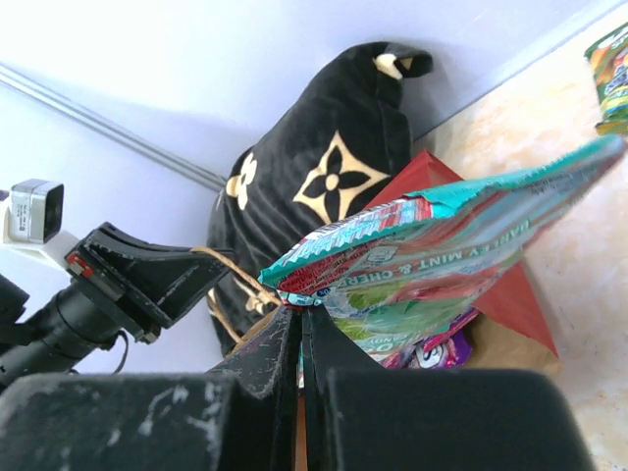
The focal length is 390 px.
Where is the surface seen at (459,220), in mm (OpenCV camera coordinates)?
(46, -6, 121)

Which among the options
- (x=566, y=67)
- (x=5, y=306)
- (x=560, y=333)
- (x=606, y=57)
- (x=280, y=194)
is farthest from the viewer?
(x=280, y=194)

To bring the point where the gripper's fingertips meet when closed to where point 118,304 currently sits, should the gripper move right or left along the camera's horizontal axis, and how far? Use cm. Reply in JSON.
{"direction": "left", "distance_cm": 15.5}

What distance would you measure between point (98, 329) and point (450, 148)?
0.518 meters

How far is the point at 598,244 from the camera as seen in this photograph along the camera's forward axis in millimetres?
338

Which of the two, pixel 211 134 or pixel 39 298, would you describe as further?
pixel 211 134

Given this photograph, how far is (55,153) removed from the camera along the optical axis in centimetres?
87.8

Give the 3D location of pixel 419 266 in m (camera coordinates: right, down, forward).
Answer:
(0.036, 0.010, 0.133)

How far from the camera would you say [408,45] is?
1.946 ft

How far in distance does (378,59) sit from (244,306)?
0.577 meters

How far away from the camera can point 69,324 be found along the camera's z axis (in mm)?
312

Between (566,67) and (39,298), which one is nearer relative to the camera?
(566,67)

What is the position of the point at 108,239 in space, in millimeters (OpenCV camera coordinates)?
(-165, 1, 308)

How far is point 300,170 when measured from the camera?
23.07 inches

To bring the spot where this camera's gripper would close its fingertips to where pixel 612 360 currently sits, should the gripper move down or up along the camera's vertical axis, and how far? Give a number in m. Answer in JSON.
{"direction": "down", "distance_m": 0.074}

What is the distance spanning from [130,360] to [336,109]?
2.301ft

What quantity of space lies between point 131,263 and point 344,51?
1.513 feet

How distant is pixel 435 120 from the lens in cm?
66.1

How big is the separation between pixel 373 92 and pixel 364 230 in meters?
0.514

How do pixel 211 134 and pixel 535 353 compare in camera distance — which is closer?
pixel 535 353

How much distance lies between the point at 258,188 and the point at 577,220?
0.470 meters

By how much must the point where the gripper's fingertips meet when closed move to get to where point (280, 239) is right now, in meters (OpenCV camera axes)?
(-0.054, -0.018, 0.514)

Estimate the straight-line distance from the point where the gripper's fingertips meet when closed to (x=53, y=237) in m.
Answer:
0.245

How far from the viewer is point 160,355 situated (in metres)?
0.887

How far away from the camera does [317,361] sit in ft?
0.245

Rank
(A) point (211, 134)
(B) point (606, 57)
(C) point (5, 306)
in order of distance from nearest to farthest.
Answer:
1. (C) point (5, 306)
2. (B) point (606, 57)
3. (A) point (211, 134)

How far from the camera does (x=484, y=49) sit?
1.854 feet
